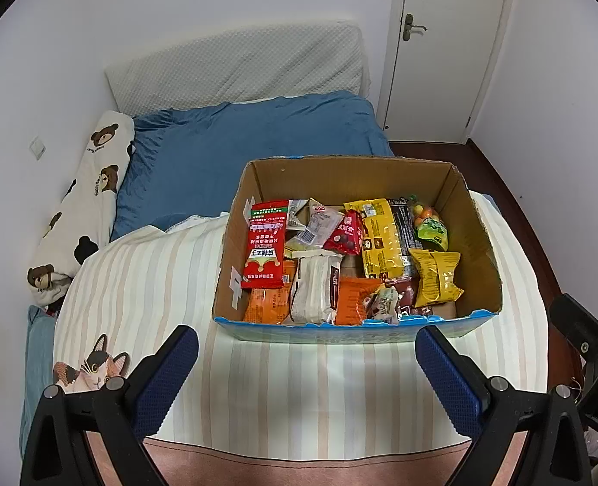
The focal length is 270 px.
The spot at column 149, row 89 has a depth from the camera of 1.20 metres.
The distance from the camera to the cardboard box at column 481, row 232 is 0.30 metres.
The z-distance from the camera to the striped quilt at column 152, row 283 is 0.39 metres.
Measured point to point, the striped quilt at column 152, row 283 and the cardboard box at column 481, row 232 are 0.50 metres apart.
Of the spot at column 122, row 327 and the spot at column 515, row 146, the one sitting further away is the spot at column 515, row 146.
